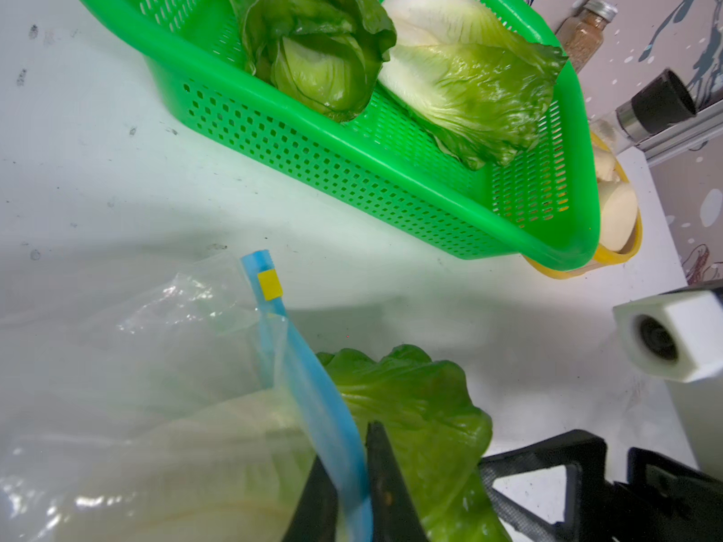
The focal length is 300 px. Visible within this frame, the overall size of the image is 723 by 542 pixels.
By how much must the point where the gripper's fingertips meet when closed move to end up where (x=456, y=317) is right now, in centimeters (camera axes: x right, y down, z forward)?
(9.1, -0.9, 19.1)

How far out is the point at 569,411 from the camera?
323 millimetres

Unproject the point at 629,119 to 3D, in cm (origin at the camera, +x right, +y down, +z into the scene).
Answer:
(33.7, -17.9, 39.2)

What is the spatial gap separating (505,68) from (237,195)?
24.0 cm

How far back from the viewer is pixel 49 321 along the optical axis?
156 millimetres

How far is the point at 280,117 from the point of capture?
149 mm

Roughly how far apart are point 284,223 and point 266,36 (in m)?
0.112

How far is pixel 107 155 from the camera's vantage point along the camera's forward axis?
0.188 m

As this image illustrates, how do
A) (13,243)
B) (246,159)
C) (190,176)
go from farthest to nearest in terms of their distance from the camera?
(246,159) > (190,176) > (13,243)

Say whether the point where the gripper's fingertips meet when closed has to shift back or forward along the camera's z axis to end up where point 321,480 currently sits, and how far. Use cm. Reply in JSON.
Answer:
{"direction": "back", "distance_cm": 2.4}

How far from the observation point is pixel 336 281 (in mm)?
240

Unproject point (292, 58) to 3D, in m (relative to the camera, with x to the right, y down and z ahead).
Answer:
(-0.052, -0.150, 0.225)

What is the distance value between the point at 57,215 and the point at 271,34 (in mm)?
160

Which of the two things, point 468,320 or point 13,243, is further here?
point 468,320

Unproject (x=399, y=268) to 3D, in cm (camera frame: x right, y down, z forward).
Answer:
(3.3, -0.3, 27.2)

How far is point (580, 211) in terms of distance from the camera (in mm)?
258

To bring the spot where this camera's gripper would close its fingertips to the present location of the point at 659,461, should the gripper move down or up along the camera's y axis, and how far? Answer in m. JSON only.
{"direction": "down", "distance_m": 0.046}

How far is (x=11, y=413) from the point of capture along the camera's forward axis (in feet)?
0.462

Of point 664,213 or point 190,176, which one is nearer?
point 190,176

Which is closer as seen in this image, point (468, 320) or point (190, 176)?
point (190, 176)

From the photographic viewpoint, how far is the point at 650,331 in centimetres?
14.8

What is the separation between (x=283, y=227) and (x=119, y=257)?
10.4cm

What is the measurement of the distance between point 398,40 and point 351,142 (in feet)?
0.532

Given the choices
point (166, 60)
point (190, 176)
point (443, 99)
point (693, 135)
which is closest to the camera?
point (166, 60)

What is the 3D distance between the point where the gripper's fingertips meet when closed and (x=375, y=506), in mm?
30

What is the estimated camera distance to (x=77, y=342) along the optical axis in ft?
0.521

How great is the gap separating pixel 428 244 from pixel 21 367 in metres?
0.287
